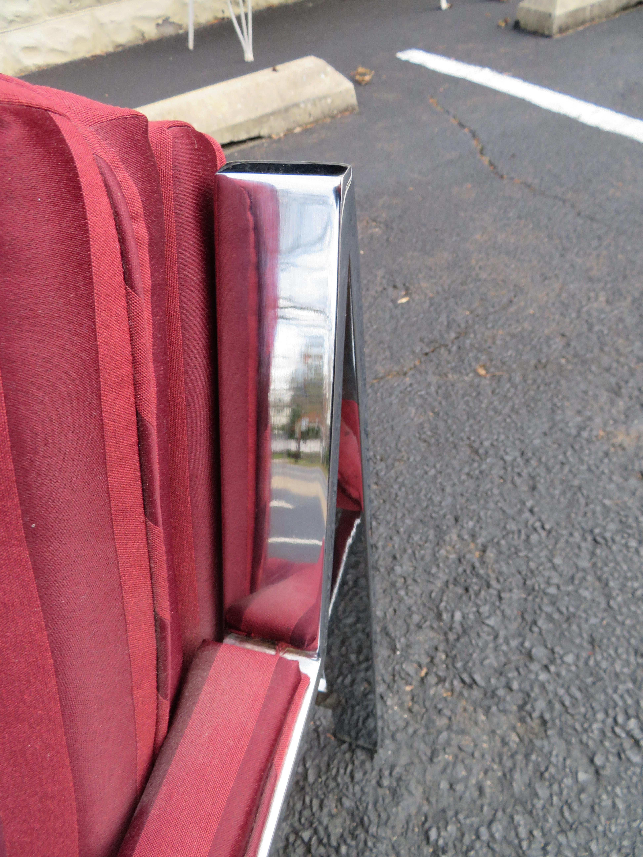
Question: I'd like to know the distance between the red back cushion at (192,375) and the chrome tube leg at (352,566). Tell me briefly.
Answer: About 30.8 centimeters, straight-line.

Question: Which is the more distant of the red back cushion at (192,375) and the concrete block at (261,101)? Answer in a sentence.
Answer: I think the concrete block.

